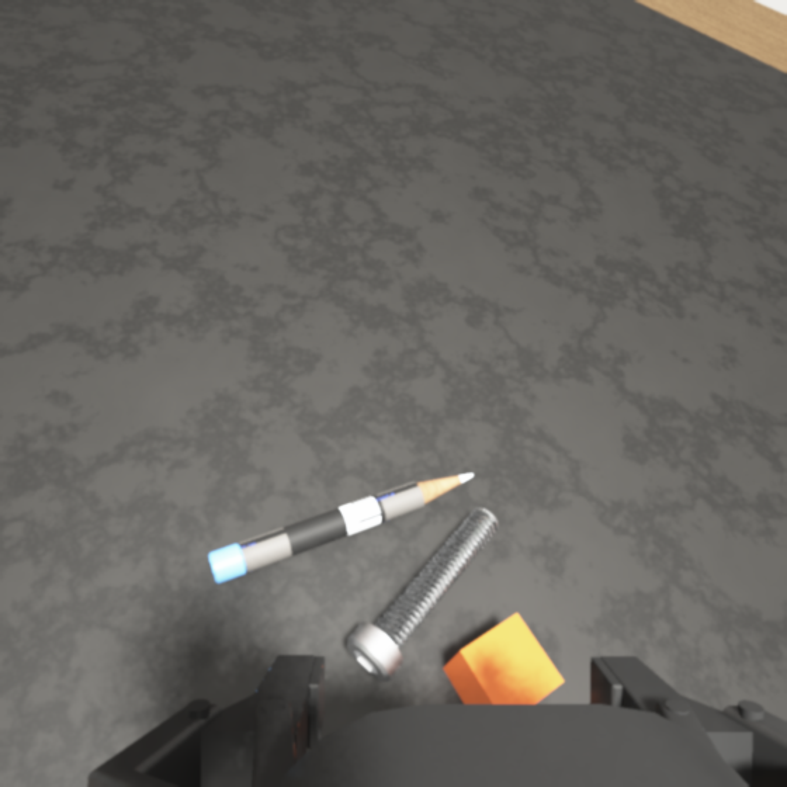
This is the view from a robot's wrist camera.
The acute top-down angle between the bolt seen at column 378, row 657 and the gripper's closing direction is 49 degrees.
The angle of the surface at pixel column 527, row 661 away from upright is 90 degrees.
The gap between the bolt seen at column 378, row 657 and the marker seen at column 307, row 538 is 1.7 centimeters.
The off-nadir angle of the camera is 38 degrees.
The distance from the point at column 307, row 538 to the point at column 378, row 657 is 6.5 centimeters.
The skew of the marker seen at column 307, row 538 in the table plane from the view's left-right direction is 25 degrees.
